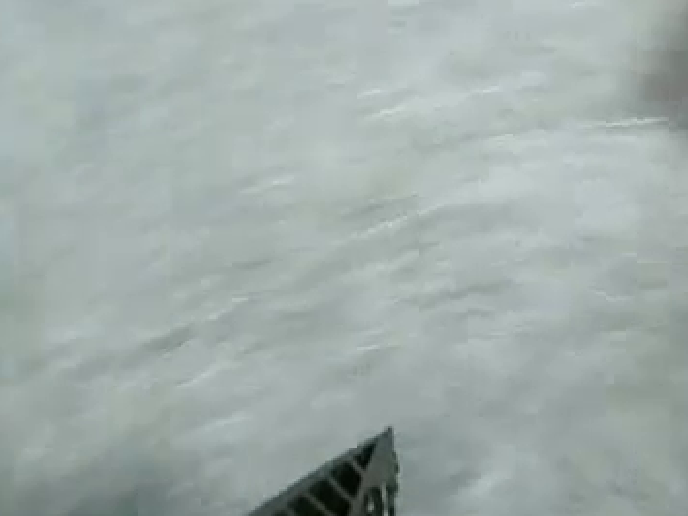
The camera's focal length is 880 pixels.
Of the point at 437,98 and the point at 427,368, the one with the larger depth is the point at 437,98.
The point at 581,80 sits 268 mm from the camera.
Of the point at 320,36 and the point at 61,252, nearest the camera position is the point at 61,252.
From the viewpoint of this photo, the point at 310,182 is 258 mm away.
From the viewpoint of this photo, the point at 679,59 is 268 mm away.
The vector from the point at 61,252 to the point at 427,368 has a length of 109 mm.
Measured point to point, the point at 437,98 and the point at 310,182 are 48 mm apart.
